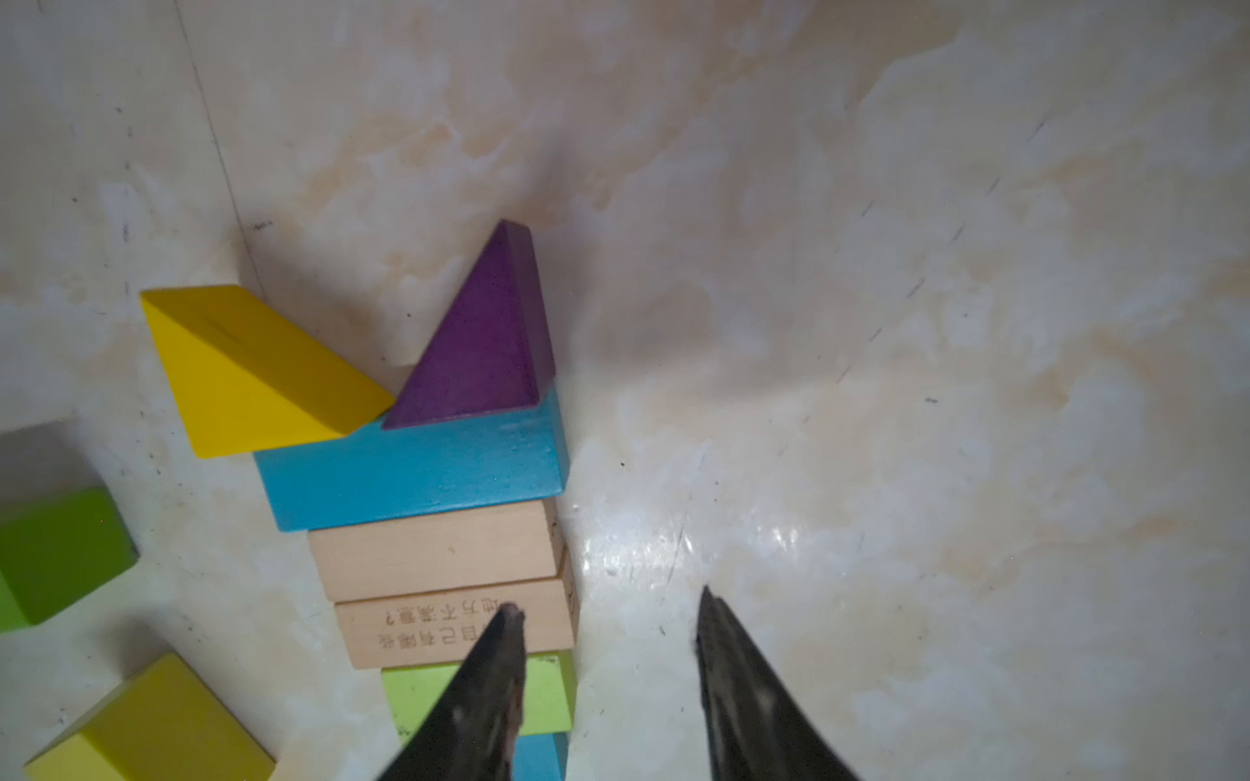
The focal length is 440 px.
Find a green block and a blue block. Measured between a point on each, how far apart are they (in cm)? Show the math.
Green block: at (414, 687), depth ≈ 14.6 cm
Blue block: at (492, 459), depth ≈ 12.6 cm
Gap across the image ≈ 8.0 cm
Depth gap = 14.6 − 12.6 = 2.0 cm
Distance = √(gap across the image² + depth gap²) = √(8.0² + 2.0²) = 8.2 cm
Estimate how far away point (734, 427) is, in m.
0.137
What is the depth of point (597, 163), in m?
0.123
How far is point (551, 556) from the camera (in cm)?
13.3
